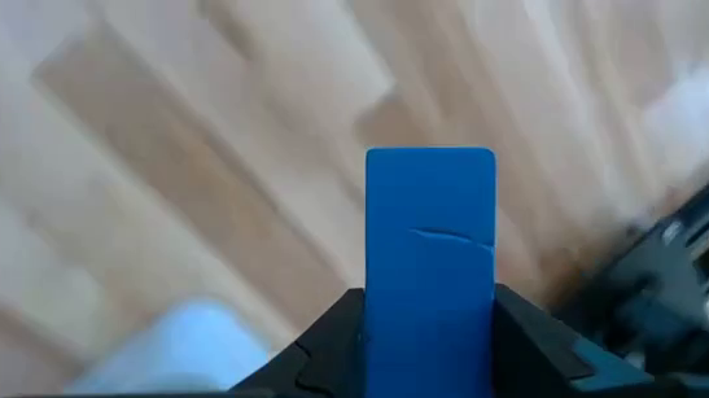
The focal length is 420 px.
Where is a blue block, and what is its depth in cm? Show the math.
Position in the image: (430, 184)
Opposite edges: (366, 288), (493, 289)
Size in the image = sqrt((493 - 366)^2 + (289 - 288)^2) = 127 px
Physical size ≈ 2.8 cm
Depth = focal length * physical size / size in the image = 420 * 2.8 / 127 = 9.3 cm
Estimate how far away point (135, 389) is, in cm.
23.3
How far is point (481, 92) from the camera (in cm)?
24.4
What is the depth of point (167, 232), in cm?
21.6
